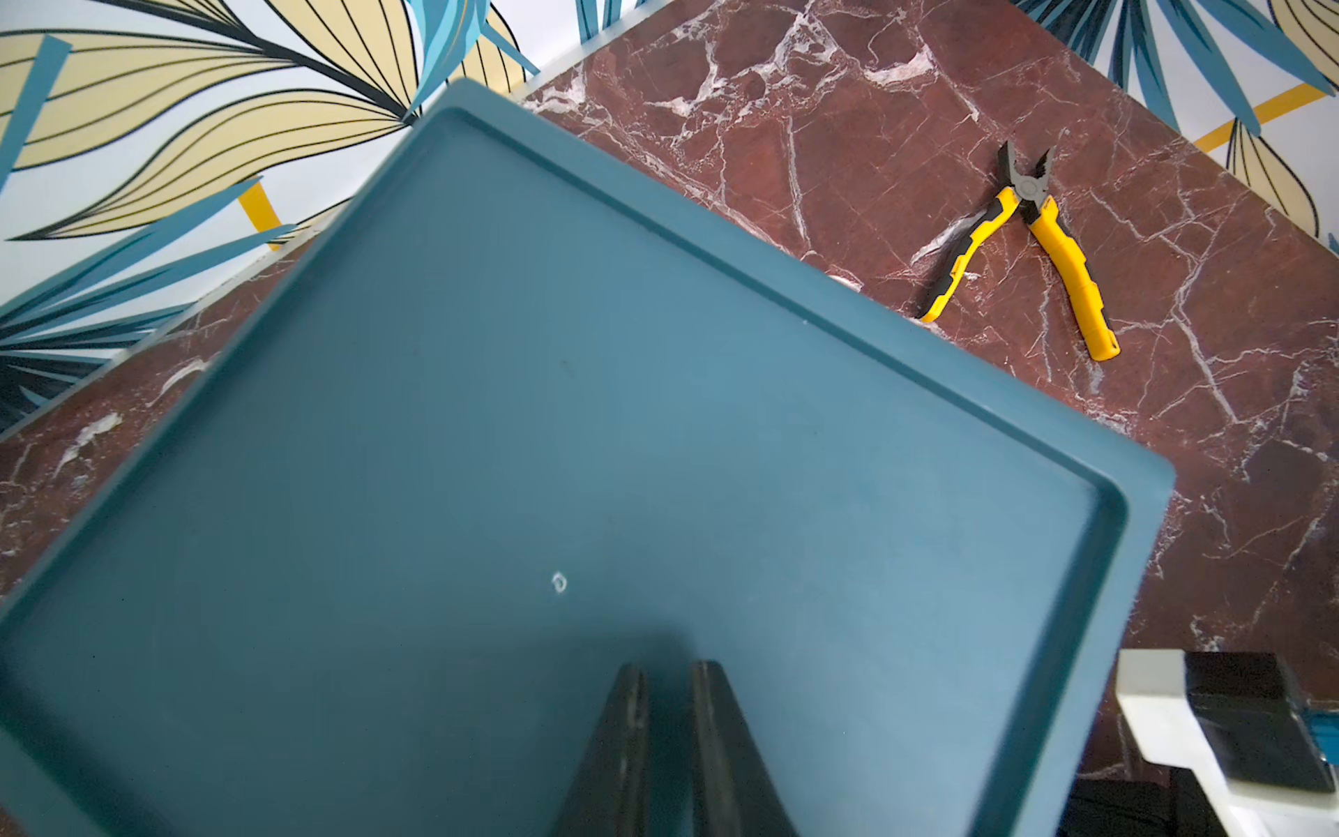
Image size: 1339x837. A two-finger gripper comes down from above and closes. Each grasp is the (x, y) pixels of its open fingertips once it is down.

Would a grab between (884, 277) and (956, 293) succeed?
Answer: No

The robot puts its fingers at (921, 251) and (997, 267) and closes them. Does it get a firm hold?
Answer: Yes

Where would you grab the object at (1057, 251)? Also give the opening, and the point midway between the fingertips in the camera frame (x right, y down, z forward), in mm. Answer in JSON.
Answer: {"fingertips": [[970, 204], [1008, 238]], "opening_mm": 38, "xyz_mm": [254, -145, 371]}

